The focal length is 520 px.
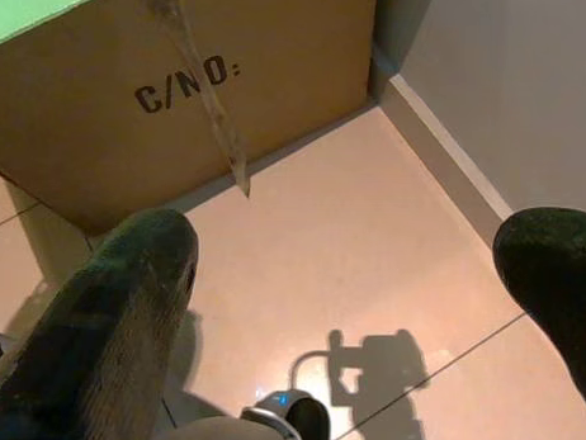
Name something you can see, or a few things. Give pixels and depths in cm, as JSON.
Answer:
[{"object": "floor", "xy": [393, 222], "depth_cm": 77.2}]

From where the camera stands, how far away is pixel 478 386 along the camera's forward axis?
2.261 feet

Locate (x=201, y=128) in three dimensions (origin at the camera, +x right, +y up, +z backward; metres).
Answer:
(-0.115, 0.114, -0.644)

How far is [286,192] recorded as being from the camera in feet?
2.65

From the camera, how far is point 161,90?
543mm

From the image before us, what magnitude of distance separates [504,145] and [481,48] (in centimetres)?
12.4

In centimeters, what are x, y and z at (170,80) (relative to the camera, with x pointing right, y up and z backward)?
(-12.7, 14.4, -53.4)

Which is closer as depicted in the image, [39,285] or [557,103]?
[557,103]

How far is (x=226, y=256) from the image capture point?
0.79 metres

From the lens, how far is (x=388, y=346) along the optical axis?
718 millimetres

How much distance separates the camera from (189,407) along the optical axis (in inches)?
28.59

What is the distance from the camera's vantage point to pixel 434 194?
0.78m

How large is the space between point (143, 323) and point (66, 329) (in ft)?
0.04

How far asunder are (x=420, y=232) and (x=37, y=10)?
1.893 feet

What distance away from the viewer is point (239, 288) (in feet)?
2.52

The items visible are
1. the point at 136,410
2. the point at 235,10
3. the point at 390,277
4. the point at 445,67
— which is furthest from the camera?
the point at 390,277

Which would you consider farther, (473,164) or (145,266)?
(473,164)

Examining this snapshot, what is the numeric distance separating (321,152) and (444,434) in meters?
0.44
